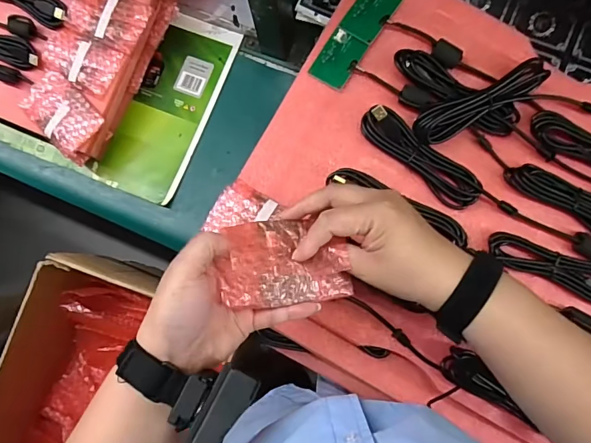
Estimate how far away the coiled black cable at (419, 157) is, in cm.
46.3
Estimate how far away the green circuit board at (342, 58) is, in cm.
49.4
